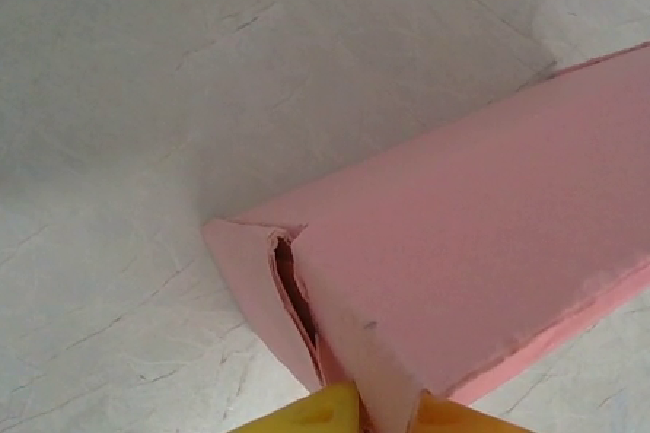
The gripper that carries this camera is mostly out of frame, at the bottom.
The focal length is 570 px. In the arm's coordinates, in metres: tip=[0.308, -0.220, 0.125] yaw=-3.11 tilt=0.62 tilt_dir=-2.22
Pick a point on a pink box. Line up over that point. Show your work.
Pink box: pixel (432, 266)
Where the gripper would land: (248, 318)
Offset right in the picture ≈ 0.006 m
Offset up in the picture ≈ 0.025 m
Picture right, in the arm's axes = (cos(yaw), sin(yaw)) = (cos(-3.11), sin(-3.11)) = (-1.000, -0.032)
Picture up, in the arm's axes = (-sin(yaw), cos(yaw)) = (0.032, -1.000)
Move = offset right × picture right + offset up × picture up = 0.006 × (-1.000, -0.032) + 0.025 × (0.032, -1.000) = (-0.005, -0.025) m
New position = tip + move = (0.308, -0.220) + (-0.005, -0.025) = (0.303, -0.245) m
Length of the move = √((-0.005)² + (-0.025)²) = 0.025 m
Lined up before moving (within 0.02 m)? 0.025 ≥ 0.02, so no
